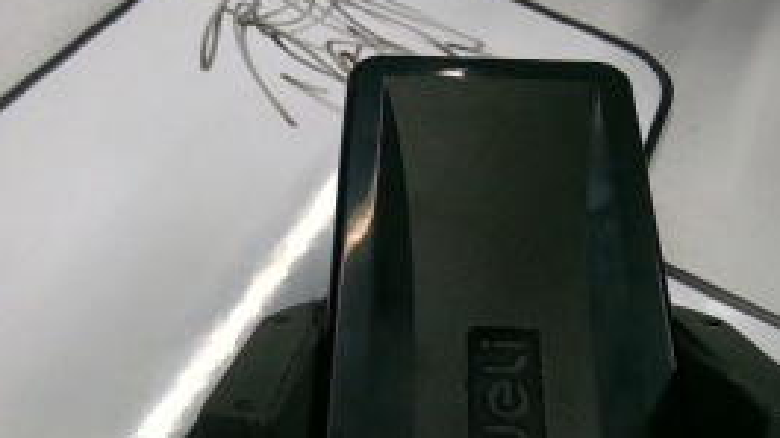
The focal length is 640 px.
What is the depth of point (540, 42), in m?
0.21
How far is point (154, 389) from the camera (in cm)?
13.6
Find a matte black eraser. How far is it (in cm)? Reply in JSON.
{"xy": [493, 354], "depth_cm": 7.8}
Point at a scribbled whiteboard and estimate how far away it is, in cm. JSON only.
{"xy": [30, 251], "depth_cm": 14.8}
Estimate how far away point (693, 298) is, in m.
0.17
